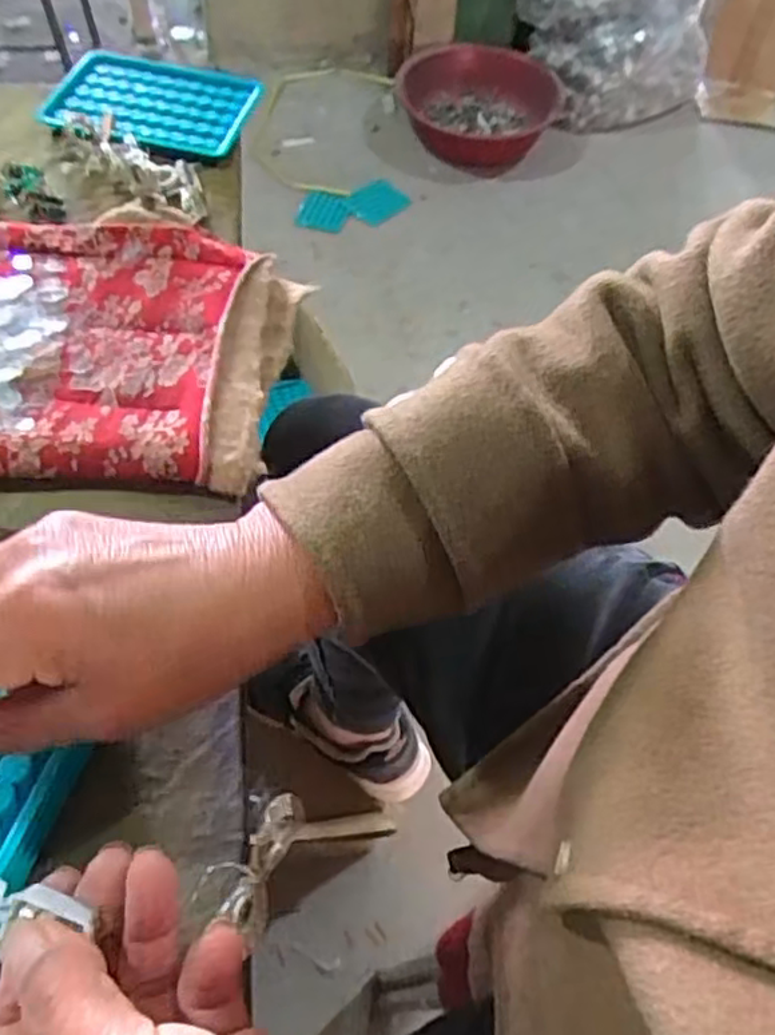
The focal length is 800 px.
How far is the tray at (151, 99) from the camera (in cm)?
53.4
